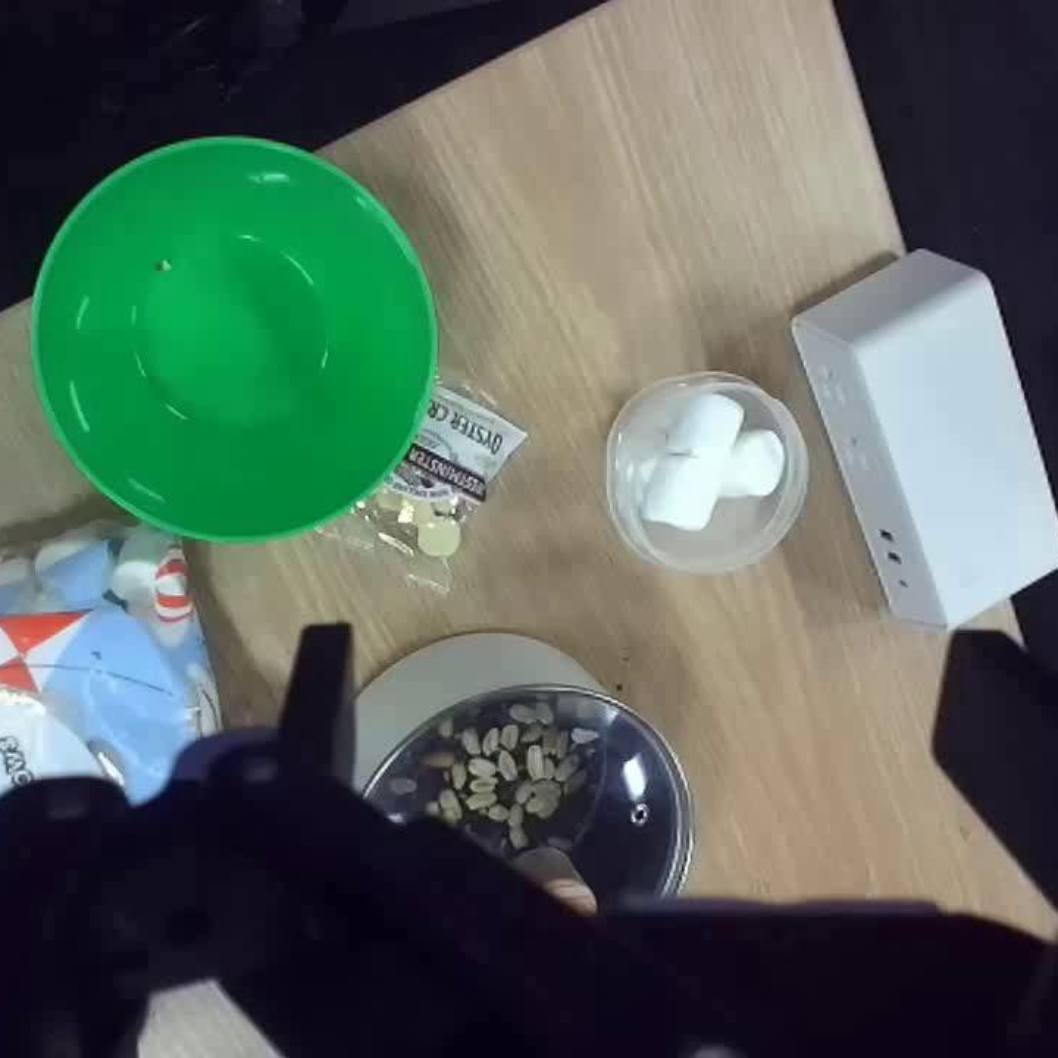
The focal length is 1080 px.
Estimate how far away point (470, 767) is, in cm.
56.7
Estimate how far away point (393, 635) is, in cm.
54.7
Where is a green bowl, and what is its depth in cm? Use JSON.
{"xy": [235, 306], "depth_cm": 48.2}
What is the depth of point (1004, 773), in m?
0.141
